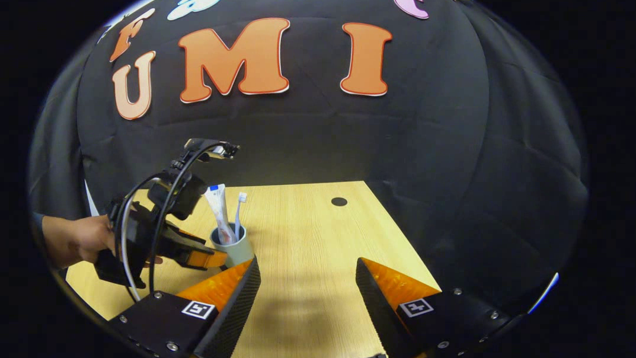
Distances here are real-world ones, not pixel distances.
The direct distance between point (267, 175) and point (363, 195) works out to 39.1 centimeters.
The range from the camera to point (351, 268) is 41.4 centimeters.
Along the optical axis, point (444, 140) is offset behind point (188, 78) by 16.7 centimeters.
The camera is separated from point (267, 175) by 72.8 centimeters.
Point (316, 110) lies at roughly 58.2 centimeters from the camera.
